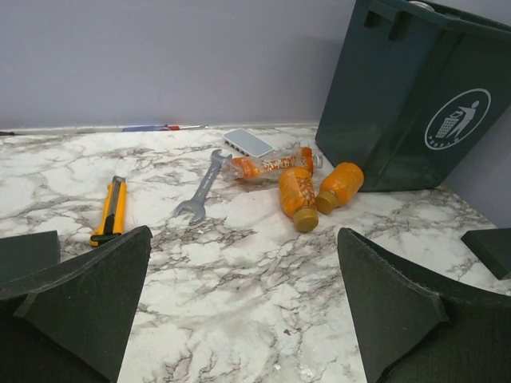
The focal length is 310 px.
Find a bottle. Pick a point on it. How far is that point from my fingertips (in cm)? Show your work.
Where the fingertips would meet: at (243, 235), depth ~ 14.9 cm
Bottle: at (295, 183), depth ~ 54.7 cm
Ahead = object depth - fingertip depth = 54.7 - 14.9 = 39.8 cm
Right of the fingertips ~ 7.2 cm
Down from the fingertips ~ -4.0 cm
Distance = sqrt(ahead**2 + right**2 + down**2) = sqrt(39.8**2 + 7.2**2 + (-4.0)**2) = 40.6 cm
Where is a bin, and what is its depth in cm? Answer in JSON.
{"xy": [421, 87], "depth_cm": 50.2}
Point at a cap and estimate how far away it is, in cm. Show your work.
Pixel: (306, 219)
Edge pixels: (293, 223), (317, 217)
Size in pixels = sqrt((317 - 293)**2 + (223 - 217)**2) = 25 px
Real size ~ 3.9 cm
Distance from the camera = focal length * real size / size in pixels = 310 * 3.9 / 25 = 48.4 cm
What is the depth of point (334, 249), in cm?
52.8
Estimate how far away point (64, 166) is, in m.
0.53
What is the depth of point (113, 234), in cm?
43.1
